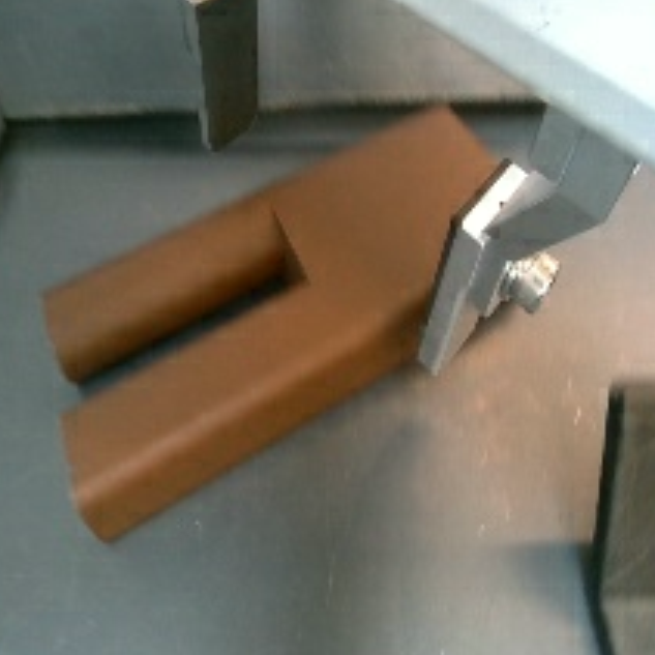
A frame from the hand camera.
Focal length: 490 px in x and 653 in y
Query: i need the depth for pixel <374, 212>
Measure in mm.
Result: approximately 159 mm
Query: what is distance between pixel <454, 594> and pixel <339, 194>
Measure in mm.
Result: approximately 96 mm
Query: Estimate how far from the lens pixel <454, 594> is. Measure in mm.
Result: approximately 131 mm
